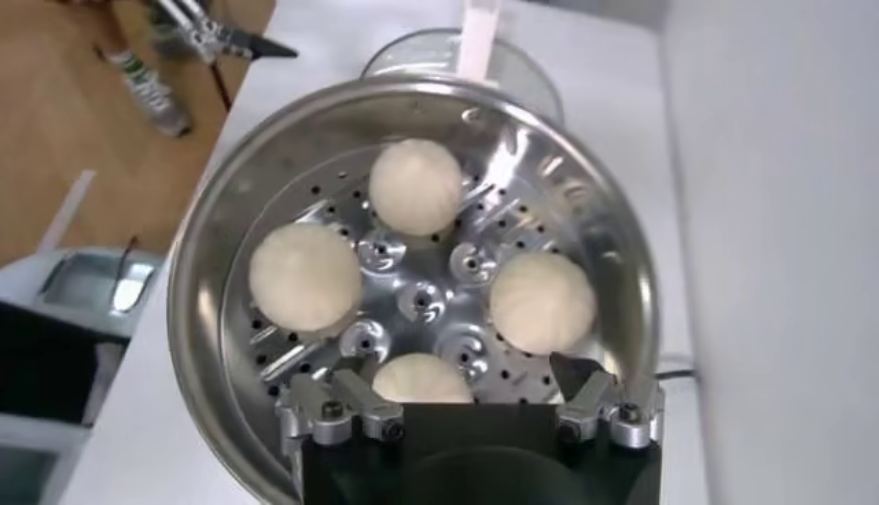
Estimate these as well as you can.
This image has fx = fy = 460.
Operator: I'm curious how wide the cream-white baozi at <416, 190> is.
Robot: Roughly 7.0 centimeters.
